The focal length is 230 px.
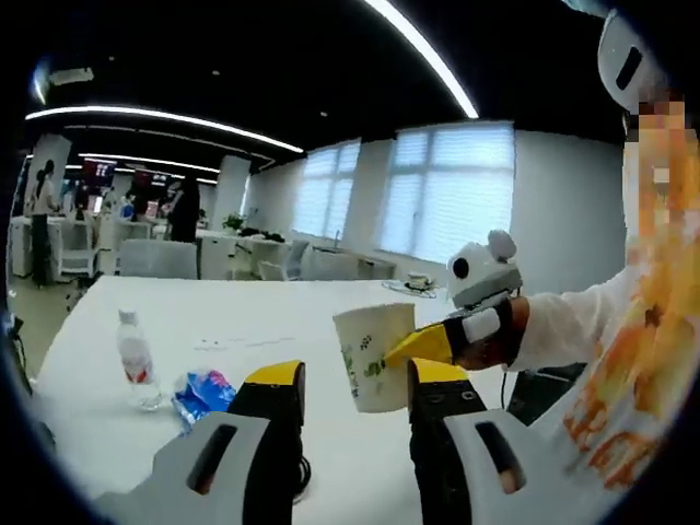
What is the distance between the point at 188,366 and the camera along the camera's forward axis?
13.94 inches

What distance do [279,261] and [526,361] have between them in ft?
11.187

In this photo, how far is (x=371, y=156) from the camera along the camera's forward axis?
3346 mm

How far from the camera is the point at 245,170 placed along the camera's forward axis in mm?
5303

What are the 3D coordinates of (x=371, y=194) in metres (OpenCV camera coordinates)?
(0.216, -0.964, 3.298)

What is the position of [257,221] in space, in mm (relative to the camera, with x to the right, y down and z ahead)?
(-2672, -1037, 5789)

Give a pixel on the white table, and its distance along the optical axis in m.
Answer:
(230, 328), 0.578 m

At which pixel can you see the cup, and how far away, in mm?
(372, 356), 149 mm

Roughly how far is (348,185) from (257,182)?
3.624m

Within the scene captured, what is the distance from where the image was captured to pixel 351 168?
3657mm

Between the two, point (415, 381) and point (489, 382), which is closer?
point (415, 381)

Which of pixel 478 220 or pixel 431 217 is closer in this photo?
pixel 478 220

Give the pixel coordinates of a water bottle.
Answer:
(136, 359)

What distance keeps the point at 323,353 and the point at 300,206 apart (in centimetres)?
438.6

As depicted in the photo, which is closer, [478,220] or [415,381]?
[415,381]

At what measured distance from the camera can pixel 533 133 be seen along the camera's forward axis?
5.598ft

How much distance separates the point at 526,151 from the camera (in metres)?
1.786

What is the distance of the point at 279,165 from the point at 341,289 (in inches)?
204.88

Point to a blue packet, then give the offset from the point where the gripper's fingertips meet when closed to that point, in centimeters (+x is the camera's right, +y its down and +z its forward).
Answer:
(208, 392), offset (-23.4, 16.1, 14.3)

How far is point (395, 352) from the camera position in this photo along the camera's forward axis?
0.479ft

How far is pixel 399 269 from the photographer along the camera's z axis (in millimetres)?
2880
